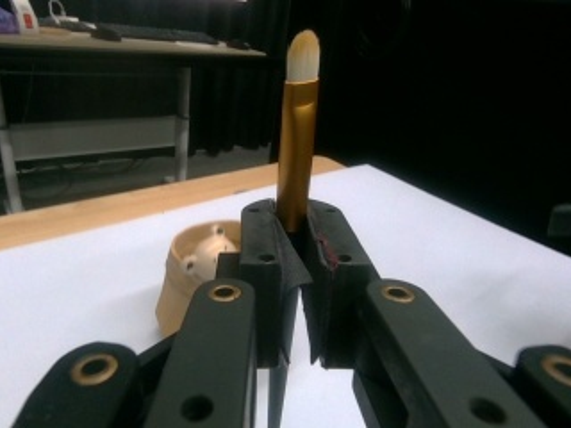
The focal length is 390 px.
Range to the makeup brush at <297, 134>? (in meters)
Around 0.094 m.
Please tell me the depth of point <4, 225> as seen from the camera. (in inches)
Estimated at 15.5 in.
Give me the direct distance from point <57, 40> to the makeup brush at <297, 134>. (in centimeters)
roughly 117.2 cm
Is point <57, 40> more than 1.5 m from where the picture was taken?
No
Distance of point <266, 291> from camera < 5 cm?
No
